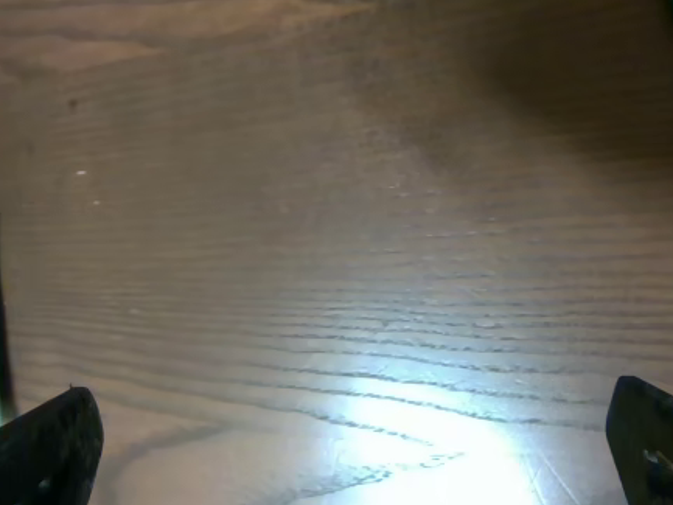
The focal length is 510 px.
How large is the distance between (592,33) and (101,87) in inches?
8.68

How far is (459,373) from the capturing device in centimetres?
20.2

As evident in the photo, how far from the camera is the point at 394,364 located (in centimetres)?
21.1

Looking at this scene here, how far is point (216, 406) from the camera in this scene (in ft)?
0.80

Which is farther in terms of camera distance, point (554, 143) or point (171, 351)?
point (171, 351)

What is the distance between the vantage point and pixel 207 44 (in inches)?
8.93

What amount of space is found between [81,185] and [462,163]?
0.19 m

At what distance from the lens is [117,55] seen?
0.24 metres

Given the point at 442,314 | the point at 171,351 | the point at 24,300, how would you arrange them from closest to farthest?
the point at 442,314 → the point at 171,351 → the point at 24,300

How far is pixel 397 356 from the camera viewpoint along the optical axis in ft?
0.69

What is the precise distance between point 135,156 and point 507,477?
0.721 ft

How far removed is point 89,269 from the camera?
0.26 m

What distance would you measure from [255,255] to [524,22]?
0.471 ft

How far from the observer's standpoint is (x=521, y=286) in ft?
0.62

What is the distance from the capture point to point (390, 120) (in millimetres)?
201

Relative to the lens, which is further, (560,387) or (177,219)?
(177,219)

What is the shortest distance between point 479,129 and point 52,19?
0.22 metres

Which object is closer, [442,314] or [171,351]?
[442,314]

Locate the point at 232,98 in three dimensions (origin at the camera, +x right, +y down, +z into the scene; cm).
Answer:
(-4.6, -6.9, 22.5)

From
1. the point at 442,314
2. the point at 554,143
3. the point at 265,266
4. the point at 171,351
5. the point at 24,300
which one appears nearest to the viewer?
the point at 554,143

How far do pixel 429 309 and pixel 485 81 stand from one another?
91 millimetres

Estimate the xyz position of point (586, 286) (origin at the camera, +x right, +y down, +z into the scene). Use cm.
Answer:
(9.2, 1.2, 18.3)

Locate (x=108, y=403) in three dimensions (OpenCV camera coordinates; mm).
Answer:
(-120, 79, 267)
